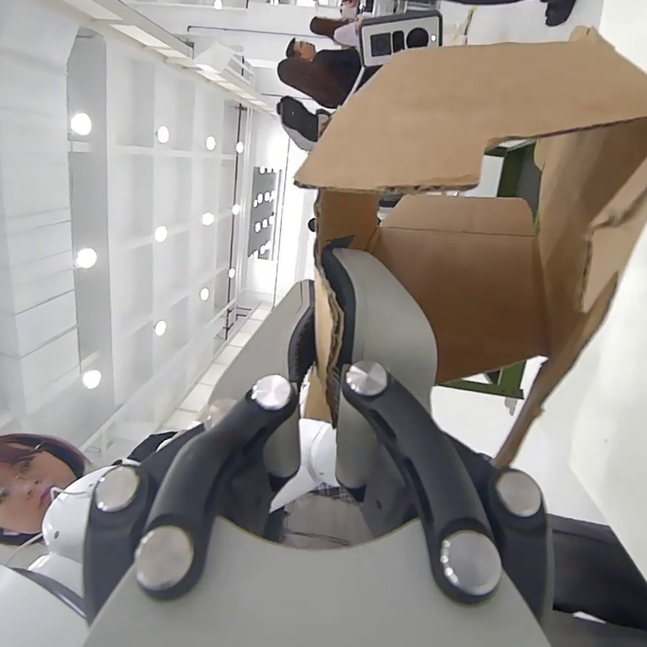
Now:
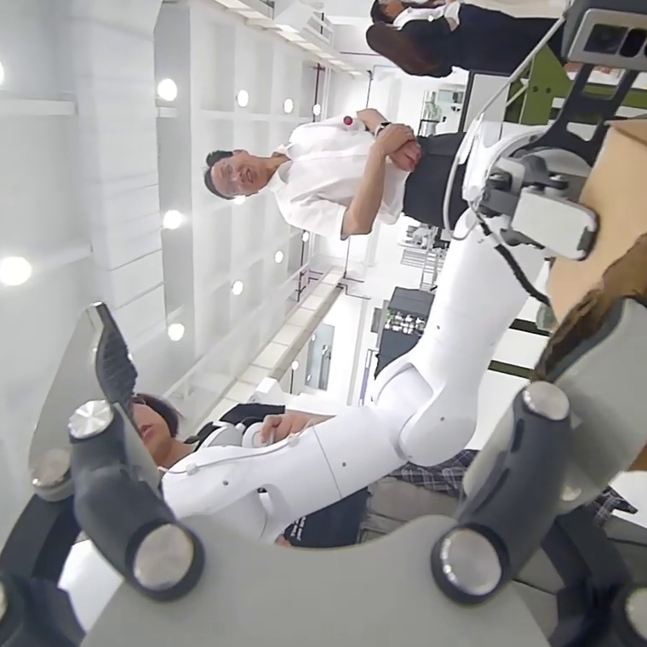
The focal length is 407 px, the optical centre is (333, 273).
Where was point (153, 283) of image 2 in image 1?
[65, 327]
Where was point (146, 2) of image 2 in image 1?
[59, 35]
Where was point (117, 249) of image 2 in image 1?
[22, 290]
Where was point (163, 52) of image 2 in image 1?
[77, 86]
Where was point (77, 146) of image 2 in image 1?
out of view
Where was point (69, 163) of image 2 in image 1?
out of view
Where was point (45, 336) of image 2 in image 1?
out of view
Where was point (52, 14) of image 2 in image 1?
out of view
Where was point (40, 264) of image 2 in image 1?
out of view
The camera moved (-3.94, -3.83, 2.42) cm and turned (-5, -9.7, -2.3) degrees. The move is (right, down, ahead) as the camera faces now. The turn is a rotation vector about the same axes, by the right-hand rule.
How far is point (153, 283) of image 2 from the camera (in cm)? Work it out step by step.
In image 1: (65, 327)
Lens distortion: small
Without the rotation = (65, 327) rotated by (5, 9.7, 2.3) degrees = (155, 280)
Parallax in y = 280 - 283 = -3 px, too small to triangulate
Estimated depth: about 504.3 cm
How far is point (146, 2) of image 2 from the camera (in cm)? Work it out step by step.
In image 1: (59, 35)
Lens distortion: too large to triangulate
Estimated depth: about 443.4 cm
